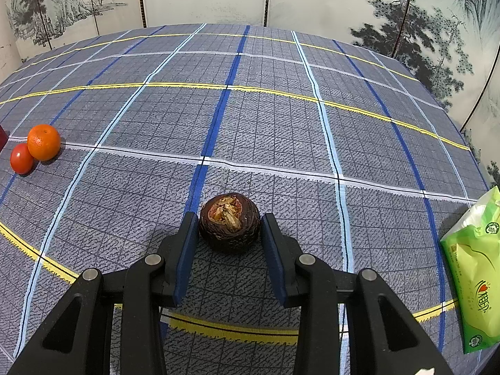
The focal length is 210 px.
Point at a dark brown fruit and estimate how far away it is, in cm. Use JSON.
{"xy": [229, 220], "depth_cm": 10.4}
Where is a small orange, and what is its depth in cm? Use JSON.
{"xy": [45, 151], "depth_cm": 14.4}
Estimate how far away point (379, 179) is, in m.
0.149
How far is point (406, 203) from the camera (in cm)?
13.3
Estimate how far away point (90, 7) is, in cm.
76.7
